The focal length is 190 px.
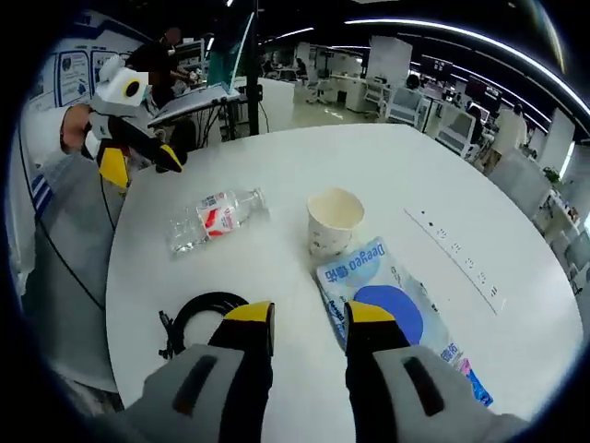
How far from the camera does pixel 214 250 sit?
263 millimetres

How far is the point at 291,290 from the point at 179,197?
0.302m

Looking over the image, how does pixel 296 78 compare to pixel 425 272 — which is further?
pixel 296 78

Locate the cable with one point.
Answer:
(201, 318)

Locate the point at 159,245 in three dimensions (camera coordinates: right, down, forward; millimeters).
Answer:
(-245, 50, 256)

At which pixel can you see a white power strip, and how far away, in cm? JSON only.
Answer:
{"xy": [456, 254], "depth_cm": 27.3}

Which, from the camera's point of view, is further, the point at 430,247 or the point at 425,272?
the point at 430,247

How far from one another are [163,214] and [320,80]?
16.376 ft

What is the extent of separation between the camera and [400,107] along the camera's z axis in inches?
88.64

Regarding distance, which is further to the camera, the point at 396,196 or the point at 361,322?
the point at 396,196

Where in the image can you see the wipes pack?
(392,309)

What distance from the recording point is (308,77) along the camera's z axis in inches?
174.40

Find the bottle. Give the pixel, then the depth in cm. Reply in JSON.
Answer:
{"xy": [210, 218], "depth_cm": 24.5}

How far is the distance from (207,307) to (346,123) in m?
3.441

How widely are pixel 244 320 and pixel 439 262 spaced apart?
311 millimetres

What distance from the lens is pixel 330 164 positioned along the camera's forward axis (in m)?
0.452

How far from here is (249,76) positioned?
0.514 m

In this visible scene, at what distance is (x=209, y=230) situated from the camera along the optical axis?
24.9 cm

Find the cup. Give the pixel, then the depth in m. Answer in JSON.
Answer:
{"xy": [336, 220], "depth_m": 0.249}

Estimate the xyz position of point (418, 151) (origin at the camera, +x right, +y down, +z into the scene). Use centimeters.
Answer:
(40.9, -22.8, 58.7)

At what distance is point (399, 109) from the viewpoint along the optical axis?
7.450ft

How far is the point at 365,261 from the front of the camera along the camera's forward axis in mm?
243
